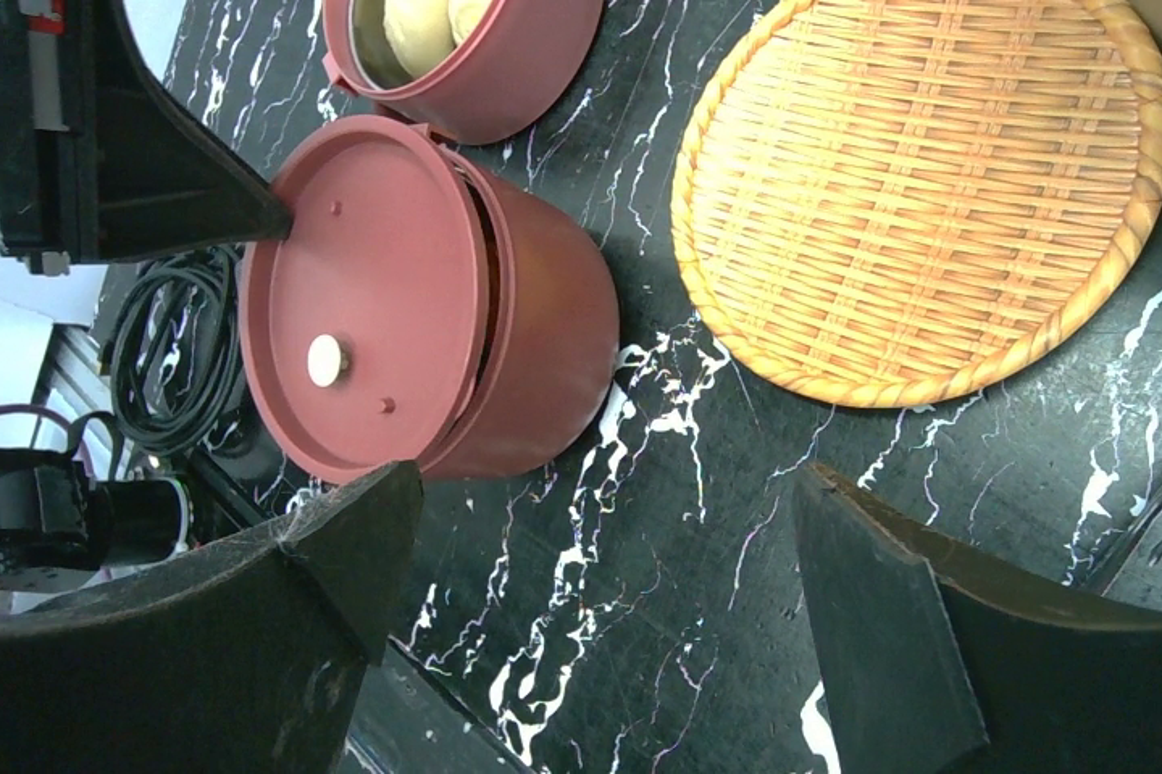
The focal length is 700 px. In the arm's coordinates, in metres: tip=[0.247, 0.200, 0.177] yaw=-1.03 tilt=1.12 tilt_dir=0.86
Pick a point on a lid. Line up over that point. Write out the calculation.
Lid: at (362, 307)
Going straight down, the gripper lands at: (827, 487)
Offset right in the picture ≈ -0.155 m
Offset up in the picture ≈ 0.074 m
Picture right, in the arm's axes = (cos(yaw), sin(yaw)) = (cos(-1.03), sin(-1.03)) = (0.515, -0.857)
Picture up, in the arm's axes = (-sin(yaw), cos(yaw)) = (0.857, 0.515)
Move = offset right * picture right + offset up * picture up = -0.155 * (0.515, -0.857) + 0.074 * (0.857, 0.515) = (-0.016, 0.171) m
New position = tip + move = (0.247, 0.200) + (-0.016, 0.171) = (0.231, 0.371) m
Length of the move = sqrt((-0.016)^2 + 0.171^2) = 0.172 m
Lined up to begin with (within 0.02 m)? 0.172 >= 0.02, so no
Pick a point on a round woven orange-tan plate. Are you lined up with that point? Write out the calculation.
Round woven orange-tan plate: at (928, 153)
Going straight down, the gripper lands at: (827, 487)
Offset right in the picture ≈ 0.050 m
Offset up in the picture ≈ 0.126 m
Picture right, in the arm's axes = (cos(yaw), sin(yaw)) = (cos(-1.03), sin(-1.03)) = (0.515, -0.857)
Picture up, in the arm's axes = (-sin(yaw), cos(yaw)) = (0.857, 0.515)
Move = offset right * picture right + offset up * picture up = 0.050 * (0.515, -0.857) + 0.126 * (0.857, 0.515) = (0.134, 0.022) m
New position = tip + move = (0.247, 0.200) + (0.134, 0.022) = (0.381, 0.222) m
Length of the move = sqrt(0.134^2 + 0.022^2) = 0.136 m
Lined up (within 0.02 m)? 0.136 >= 0.02, so no
